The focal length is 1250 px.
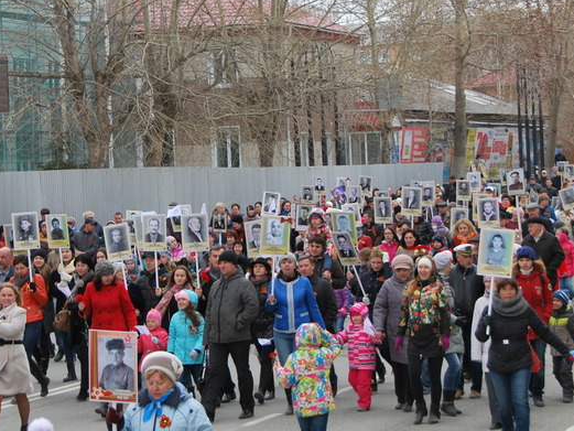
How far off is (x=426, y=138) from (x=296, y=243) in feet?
101

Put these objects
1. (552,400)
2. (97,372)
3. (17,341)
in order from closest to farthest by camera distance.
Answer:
1. (97,372)
2. (17,341)
3. (552,400)

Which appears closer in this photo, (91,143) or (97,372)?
(97,372)

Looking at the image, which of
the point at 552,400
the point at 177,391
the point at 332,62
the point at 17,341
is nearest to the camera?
the point at 177,391

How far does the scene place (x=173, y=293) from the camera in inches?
512

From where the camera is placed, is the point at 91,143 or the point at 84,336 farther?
the point at 91,143

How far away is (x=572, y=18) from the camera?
4491 centimetres

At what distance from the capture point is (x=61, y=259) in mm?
18606

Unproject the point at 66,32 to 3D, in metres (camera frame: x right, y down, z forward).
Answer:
(-5.71, -4.73, 31.84)

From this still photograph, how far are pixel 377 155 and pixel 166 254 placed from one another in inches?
1833

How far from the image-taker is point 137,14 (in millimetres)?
32334

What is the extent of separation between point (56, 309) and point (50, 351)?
0.56m

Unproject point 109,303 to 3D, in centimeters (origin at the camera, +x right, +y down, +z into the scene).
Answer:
(-183, 91, 1284)

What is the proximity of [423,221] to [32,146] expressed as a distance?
51.9ft

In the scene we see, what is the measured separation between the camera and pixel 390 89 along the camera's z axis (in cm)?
4194

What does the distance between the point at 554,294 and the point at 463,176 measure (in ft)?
106

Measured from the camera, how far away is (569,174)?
4485 cm

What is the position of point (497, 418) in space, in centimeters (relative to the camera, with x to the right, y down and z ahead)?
(186, 179, 1129)

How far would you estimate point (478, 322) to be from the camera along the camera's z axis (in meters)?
11.9

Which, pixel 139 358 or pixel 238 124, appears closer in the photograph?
pixel 139 358

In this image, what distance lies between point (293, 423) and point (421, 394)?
131 cm

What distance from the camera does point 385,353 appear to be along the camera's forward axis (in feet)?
44.5

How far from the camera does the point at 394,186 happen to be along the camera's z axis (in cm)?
4603
